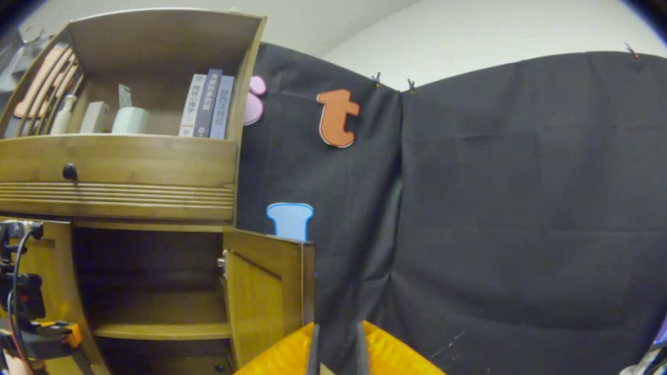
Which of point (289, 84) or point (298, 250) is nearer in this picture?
point (298, 250)

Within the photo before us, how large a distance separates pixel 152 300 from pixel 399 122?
1.09 metres

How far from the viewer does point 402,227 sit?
2.895 feet

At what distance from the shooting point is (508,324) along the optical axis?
498mm

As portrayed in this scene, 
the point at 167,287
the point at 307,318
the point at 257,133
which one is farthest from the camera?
the point at 257,133

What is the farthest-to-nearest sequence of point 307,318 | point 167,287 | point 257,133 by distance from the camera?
point 257,133 > point 167,287 > point 307,318

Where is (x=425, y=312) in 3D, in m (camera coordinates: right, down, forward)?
(0.290, 0.434, 0.693)

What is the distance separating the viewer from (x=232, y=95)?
581 millimetres

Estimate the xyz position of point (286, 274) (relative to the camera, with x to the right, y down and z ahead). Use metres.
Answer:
(-0.031, 0.065, 0.161)

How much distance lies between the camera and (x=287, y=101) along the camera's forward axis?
0.88 meters

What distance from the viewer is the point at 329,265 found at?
77.9 cm

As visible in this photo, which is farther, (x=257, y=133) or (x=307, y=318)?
(x=257, y=133)

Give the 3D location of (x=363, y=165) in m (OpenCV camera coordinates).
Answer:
(0.106, -0.089, 0.931)

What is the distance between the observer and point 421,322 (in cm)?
68.8

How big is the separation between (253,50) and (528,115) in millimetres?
810

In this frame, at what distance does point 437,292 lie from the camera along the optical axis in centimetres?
69.3

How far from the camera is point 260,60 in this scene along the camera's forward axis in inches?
34.47

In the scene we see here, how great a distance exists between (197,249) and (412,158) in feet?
2.61

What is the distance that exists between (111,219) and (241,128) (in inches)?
10.58

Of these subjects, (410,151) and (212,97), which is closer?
(212,97)

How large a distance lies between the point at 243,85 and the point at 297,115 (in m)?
0.44

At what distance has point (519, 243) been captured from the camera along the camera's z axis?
568 mm

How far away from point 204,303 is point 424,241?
67.2 centimetres
